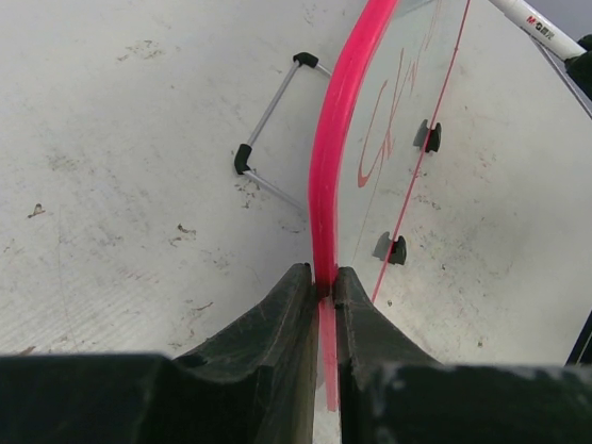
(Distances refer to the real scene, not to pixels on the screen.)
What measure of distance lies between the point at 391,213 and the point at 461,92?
208 mm

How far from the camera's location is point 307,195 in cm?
40.6

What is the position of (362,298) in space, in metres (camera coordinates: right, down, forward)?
(0.016, 0.018, 0.109)

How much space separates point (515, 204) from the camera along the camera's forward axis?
0.518 meters

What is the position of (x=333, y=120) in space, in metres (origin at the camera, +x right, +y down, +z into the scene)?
(0.008, -0.022, 0.100)

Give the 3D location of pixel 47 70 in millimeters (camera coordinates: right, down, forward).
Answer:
(-179, -110, 351)

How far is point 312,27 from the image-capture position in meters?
0.468

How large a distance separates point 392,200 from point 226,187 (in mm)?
164

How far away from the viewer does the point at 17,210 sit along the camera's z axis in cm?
31.6

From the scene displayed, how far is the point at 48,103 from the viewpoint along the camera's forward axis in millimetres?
345

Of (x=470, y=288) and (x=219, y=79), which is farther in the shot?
(x=470, y=288)

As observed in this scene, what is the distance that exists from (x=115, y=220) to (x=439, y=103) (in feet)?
1.200

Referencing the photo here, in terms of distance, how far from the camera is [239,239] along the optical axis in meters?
0.370

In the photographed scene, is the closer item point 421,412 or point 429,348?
point 421,412

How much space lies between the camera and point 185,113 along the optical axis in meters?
0.385

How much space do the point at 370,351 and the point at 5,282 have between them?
11.58 inches

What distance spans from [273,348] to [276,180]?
0.322 meters

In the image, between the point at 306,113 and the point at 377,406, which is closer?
the point at 377,406

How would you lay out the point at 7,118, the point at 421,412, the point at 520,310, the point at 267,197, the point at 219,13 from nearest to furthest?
the point at 421,412 < the point at 7,118 < the point at 267,197 < the point at 219,13 < the point at 520,310

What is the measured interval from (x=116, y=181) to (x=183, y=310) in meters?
0.105

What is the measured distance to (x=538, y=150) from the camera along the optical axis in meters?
0.567

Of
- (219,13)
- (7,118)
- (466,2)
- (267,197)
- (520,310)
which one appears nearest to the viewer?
(7,118)

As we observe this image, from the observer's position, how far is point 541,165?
561 mm
